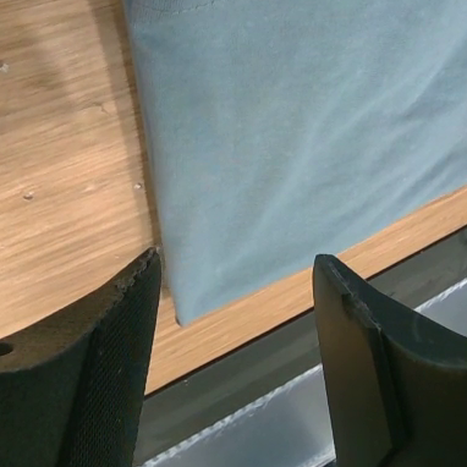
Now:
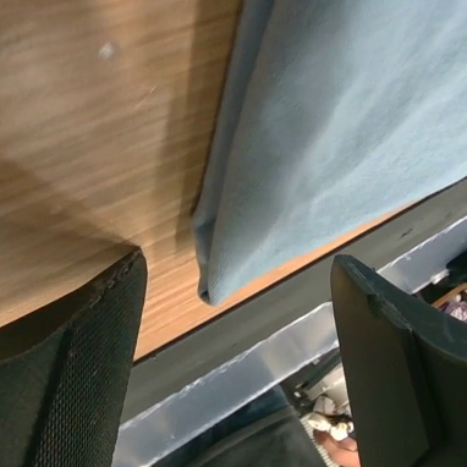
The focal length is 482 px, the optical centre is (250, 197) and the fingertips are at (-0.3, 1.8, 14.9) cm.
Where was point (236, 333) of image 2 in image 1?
[251, 371]
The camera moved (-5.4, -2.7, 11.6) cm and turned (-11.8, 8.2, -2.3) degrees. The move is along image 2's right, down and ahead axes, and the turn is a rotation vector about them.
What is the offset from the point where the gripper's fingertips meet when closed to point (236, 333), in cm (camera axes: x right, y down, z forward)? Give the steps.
Same point in image 1: (251, 371)
Lens distortion: small
Corrected for the turn = (251, 371) rotated by (11.8, -8.2, 2.3) degrees = (178, 265)
Disparity in y = 265 − 333 = -68 px
Pixels from centre = 265 − 197 = 68 px
Depth = (focal length × move down − pixels from centre × move ahead) ÷ disparity = (482 × (-2.7) − 68 × 11.6) ÷ (-68) = (-1301.4 − 788.8) ÷ (-68) = -2090.2 ÷ (-68) = 30.7 cm
Right of the camera = (x − centre x) × depth ÷ focal length = (236 − 250) × 30.7 ÷ 482 = -0.9 cm
Down from the camera = (y − centre y) × depth ÷ focal length = (333 − 197) × 30.7 ÷ 482 = 8.7 cm
Offset = (right, down, depth) − fingertips = (-0.9, 8.7, 30.7) − (-0.3, 1.8, 14.9) = (-0.6, 6.9, 15.8) cm
If I closed now, would that point be between the fingertips? no
